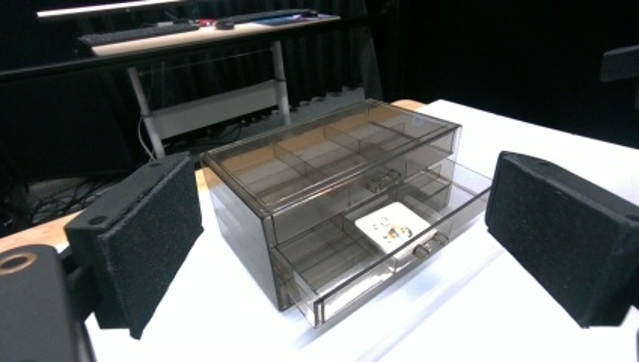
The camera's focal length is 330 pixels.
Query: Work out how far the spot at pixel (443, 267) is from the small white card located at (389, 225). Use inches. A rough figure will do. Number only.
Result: 3
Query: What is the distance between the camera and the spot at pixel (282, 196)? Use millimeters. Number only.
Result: 274
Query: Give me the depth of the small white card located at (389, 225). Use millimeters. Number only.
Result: 302
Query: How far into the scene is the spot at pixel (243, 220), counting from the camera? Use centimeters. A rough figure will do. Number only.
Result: 27
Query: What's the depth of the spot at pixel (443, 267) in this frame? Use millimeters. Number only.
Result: 310
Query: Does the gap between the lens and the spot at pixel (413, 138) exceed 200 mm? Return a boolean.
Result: True
